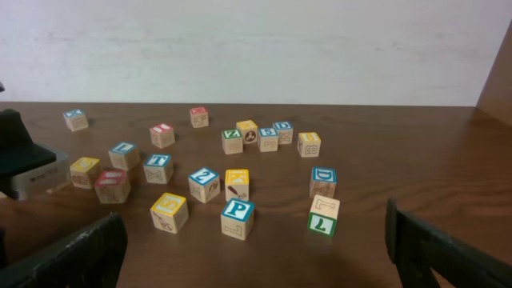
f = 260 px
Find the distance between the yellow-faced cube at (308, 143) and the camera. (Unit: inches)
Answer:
16.8 inches
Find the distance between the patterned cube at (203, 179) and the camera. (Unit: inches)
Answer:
13.2 inches
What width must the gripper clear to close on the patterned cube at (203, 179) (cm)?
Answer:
4.4 centimetres
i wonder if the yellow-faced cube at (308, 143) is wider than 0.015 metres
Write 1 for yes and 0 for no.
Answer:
1
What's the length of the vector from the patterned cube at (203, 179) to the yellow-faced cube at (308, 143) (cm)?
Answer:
18.6 centimetres
